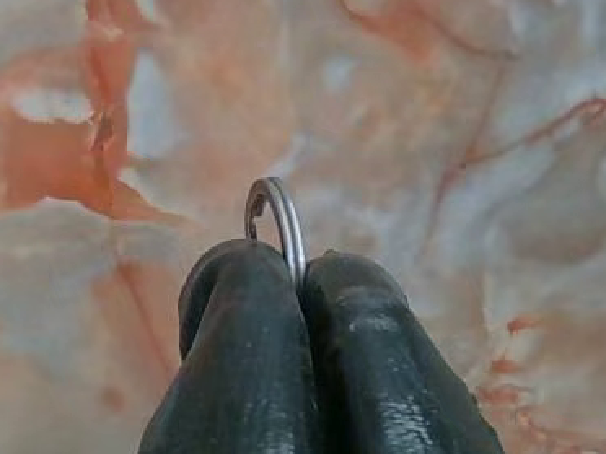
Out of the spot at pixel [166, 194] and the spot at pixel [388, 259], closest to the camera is the spot at pixel [166, 194].
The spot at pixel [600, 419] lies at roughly 38 cm from the camera.
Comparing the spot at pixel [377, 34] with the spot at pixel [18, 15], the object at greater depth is the spot at pixel [377, 34].
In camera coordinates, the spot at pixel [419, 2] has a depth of 24 cm.
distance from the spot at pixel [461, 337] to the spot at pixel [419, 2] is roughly 15 cm
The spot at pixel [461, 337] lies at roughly 32 cm from the camera.
